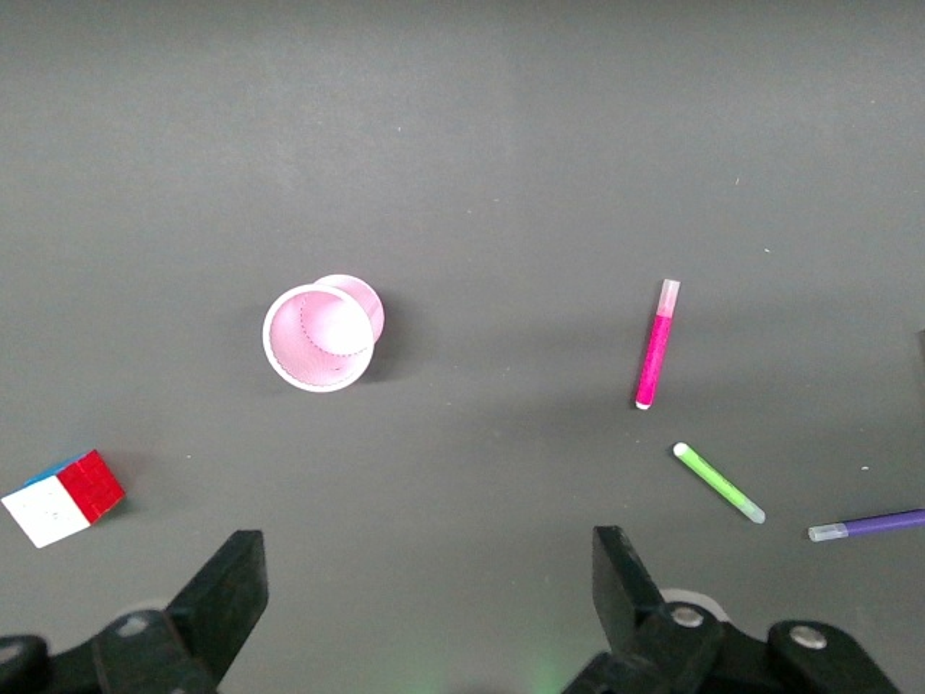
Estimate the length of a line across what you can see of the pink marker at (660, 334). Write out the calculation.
Real span ≈ 13.1 cm
Edge pixels: (642, 409), (673, 281)
Span in pixels = √((673 − 642)² + (409 − 281)²) = 132 px
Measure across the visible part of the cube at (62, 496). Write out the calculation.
Real span ≈ 6.4 cm
Edge pixels: (46, 471), (84, 528)
Span in pixels = √((84 − 46)² + (528 − 471)²) = 69 px
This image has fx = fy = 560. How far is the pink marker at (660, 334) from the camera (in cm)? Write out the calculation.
Depth = focal length × real span / span in pixels = 560 × 13.1 / 132 = 55.6 cm
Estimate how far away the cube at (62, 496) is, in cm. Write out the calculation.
Depth = focal length × real span / span in pixels = 560 × 6.4 / 69 = 51.9 cm
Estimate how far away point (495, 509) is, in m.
0.61
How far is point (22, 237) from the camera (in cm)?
52.3
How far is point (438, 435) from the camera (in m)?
0.58
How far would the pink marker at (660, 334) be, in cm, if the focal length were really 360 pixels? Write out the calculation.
Depth = focal length × real span / span in pixels = 360 × 13.1 / 132 = 35.7 cm
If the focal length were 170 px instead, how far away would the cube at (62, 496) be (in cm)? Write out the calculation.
Depth = focal length × real span / span in pixels = 170 × 6.4 / 69 = 15.8 cm
